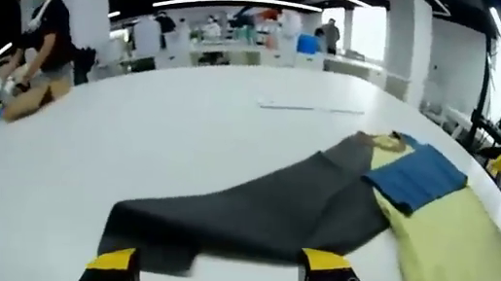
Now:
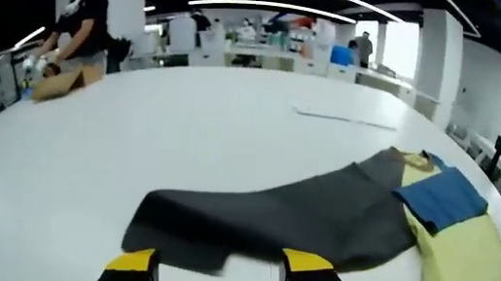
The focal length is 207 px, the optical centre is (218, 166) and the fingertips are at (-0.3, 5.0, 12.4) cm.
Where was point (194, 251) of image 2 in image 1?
[162, 254]
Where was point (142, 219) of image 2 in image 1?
[112, 229]
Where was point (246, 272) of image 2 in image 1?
[215, 271]
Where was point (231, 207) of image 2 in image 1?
[195, 210]
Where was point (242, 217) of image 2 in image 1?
[206, 218]
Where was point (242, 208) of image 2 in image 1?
[206, 209]
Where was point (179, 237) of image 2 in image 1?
[148, 243]
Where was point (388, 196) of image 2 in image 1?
[357, 181]
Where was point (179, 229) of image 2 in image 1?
[145, 236]
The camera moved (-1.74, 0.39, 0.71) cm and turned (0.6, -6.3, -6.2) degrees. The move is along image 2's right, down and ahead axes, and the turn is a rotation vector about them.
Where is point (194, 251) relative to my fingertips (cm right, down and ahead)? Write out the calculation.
Match in image 1: (162, 254)
Lens distortion: too large to triangulate
Depth by eye: about 15.6 cm
Right of the camera: about -1.9 cm
Down from the camera: about 6.8 cm
From the fingertips = (right, down, depth) - fingertips = (-1.9, 6.8, 15.6) - (-0.3, 5.0, 12.4) = (-1.6, 1.8, 3.2) cm
Between the fingers? no
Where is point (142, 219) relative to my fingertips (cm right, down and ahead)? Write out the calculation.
Match in image 1: (112, 229)
Lens distortion: too large to triangulate
Depth by eye: about 17.1 cm
Right of the camera: about -6.7 cm
Down from the camera: about 4.7 cm
From the fingertips = (right, down, depth) - fingertips = (-6.7, 4.7, 17.1) - (-0.3, 5.0, 12.4) = (-6.4, -0.3, 4.7) cm
Between the fingers? no
